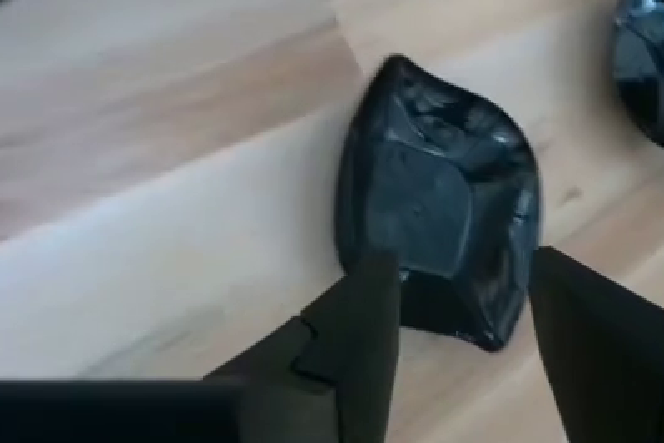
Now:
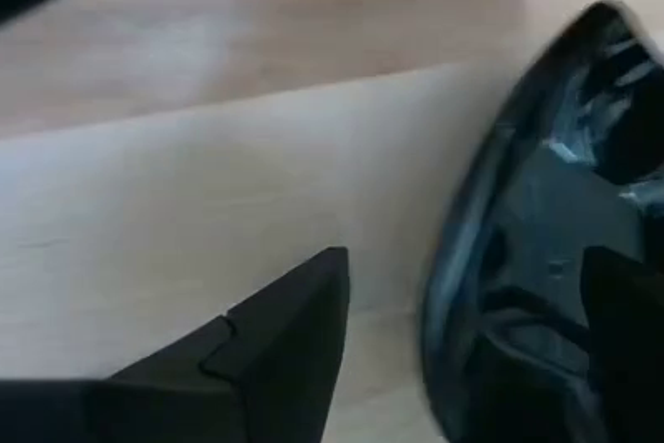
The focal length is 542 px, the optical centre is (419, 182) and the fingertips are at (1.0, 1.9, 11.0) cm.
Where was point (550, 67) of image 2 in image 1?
[370, 98]
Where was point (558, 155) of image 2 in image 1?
[400, 142]
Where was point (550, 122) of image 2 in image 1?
[377, 127]
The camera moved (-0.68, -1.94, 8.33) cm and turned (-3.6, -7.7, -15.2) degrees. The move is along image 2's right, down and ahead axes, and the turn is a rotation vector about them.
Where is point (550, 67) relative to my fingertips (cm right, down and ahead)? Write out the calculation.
Same point in image 1: (370, 98)
Lens distortion: small
With the camera's turn undone = (370, 98) rotated by (3.6, 7.7, 15.2) degrees = (471, 63)
Shift in x = 471 − 550 = -79 px
Pixels from centre = 471 − 419 = 52 px
Depth = (focal length × move right − pixels from centre × move ahead) / shift = (542 × (-0.68) − 52 × 8.33) / (-79) = (-368.56 − 433.16) / (-79) = -801.72 / (-79) = 10.1 cm
Right of the camera = (x − centre x) × depth / focal length = (550 − 419) × 10.1 / 542 = 2.4 cm
Down from the camera = (y − centre y) × depth / focal length = (67 − 182) × 10.1 / 542 = -2.1 cm
From the fingertips = (right, down, depth) − fingertips = (2.4, -2.1, 10.1) − (1.0, 1.9, 11.0) = (1.4, -4.0, -0.9) cm
Is that point where the fingertips would close? no
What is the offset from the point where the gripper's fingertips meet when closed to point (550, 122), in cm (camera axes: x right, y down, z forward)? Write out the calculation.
Same point in image 1: (377, 127)
Lens distortion: small
With the camera's turn undone = (377, 127) rotated by (3.6, 7.7, 15.2) degrees = (470, 93)
Shift in x = 470 − 550 = -80 px
Pixels from centre = 470 − 419 = 51 px
Depth = (focal length × move right − pixels from centre × move ahead) / shift = (542 × (-0.68) − 51 × 8.33) / (-80) = (-368.56 − 424.83) / (-80) = -793.39 / (-80) = 9.9 cm
Right of the camera = (x − centre x) × depth / focal length = (550 − 419) × 9.9 / 542 = 2.4 cm
Down from the camera = (y − centre y) × depth / focal length = (122 − 182) × 9.9 / 542 = -1.1 cm
From the fingertips = (right, down, depth) − fingertips = (2.4, -1.1, 9.9) − (1.0, 1.9, 11.0) = (1.4, -3.0, -1.1) cm
Is that point where the fingertips would close? no
